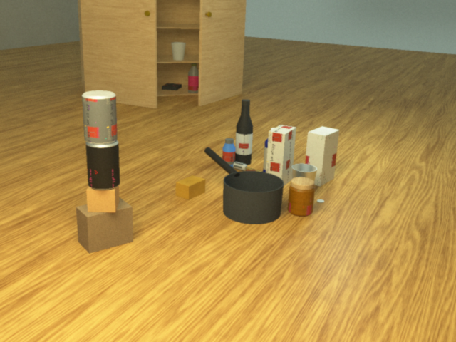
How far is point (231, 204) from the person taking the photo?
57.33 inches

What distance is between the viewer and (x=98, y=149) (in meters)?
1.198

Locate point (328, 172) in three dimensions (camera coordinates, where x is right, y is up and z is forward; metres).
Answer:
(0.335, -0.006, 1.769)

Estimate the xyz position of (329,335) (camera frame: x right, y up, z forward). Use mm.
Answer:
(191, -309, 1004)

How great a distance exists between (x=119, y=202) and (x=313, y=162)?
2.281ft

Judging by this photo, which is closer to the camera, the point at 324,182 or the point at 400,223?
the point at 400,223

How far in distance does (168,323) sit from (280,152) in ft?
2.590

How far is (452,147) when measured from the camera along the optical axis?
7.326ft

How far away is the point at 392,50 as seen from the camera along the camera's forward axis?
18.134 ft

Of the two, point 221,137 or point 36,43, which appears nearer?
point 221,137

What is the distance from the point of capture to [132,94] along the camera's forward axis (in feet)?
8.906

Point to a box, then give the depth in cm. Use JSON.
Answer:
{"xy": [281, 152], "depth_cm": 167.0}

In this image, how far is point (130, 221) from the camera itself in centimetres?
130.6

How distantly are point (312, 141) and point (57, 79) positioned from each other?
7.085 feet

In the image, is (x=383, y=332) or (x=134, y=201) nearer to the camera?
(x=383, y=332)

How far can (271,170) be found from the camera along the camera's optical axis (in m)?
1.705

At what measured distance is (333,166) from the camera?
1.785 metres

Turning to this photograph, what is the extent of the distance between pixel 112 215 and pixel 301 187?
52.7 centimetres
